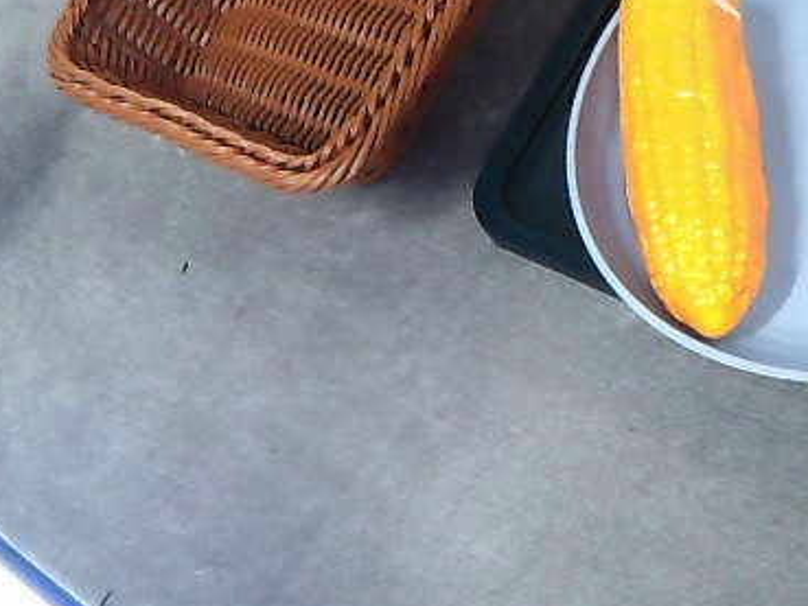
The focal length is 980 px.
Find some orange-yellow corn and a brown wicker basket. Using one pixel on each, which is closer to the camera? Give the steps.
Orange-yellow corn: pixel (690, 117), depth ≈ 33.0 cm
Brown wicker basket: pixel (281, 47), depth ≈ 46.4 cm
Comparison: 33.0 < 46.4
Closer to the camera: orange-yellow corn
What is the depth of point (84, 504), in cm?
44.3
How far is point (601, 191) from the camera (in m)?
0.37
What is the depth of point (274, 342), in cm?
42.7
